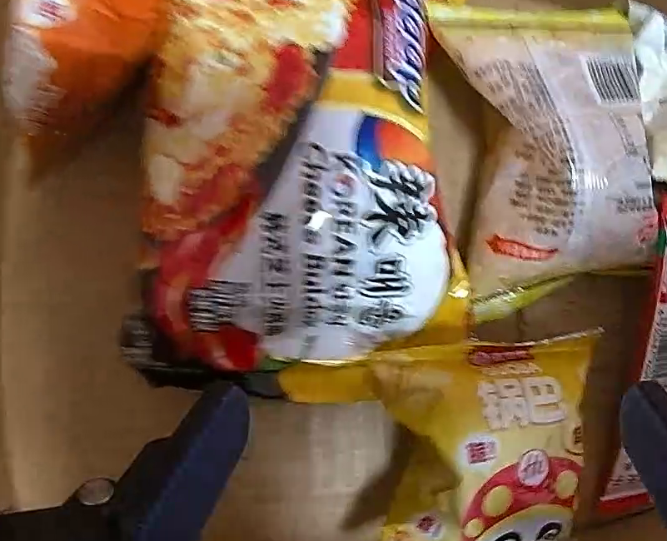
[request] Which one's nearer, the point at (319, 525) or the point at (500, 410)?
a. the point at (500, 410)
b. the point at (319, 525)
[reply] a.
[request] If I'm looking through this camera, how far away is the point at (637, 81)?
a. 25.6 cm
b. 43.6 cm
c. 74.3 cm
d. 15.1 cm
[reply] d.
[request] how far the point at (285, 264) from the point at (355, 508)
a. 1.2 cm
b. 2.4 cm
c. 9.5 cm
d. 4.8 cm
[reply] c.
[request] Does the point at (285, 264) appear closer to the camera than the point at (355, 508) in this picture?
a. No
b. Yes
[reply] b.
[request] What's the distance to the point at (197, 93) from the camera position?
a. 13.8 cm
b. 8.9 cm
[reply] a.
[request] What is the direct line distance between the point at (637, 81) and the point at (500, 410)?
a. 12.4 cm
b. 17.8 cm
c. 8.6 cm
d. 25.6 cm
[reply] a.
